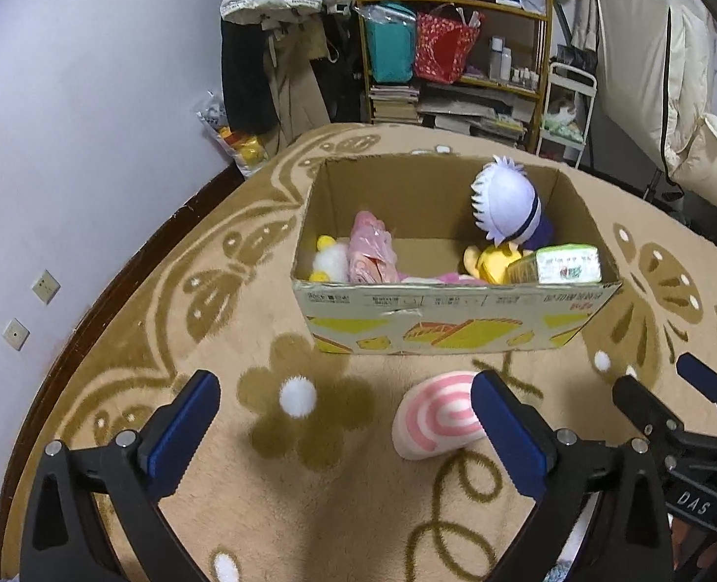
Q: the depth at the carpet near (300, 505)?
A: 18.2 centimeters.
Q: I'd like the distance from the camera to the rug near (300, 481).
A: 19.4 centimeters.
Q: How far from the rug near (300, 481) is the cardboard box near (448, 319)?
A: 16.3 centimeters.
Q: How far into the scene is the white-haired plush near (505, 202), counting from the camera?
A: 22.4 centimeters.
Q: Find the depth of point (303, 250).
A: 20.1 centimeters.
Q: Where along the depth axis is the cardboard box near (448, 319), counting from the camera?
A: 20.1 centimeters.
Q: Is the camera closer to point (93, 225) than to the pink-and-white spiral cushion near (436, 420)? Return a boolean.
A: False
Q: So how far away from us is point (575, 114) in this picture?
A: 77.9 centimeters.
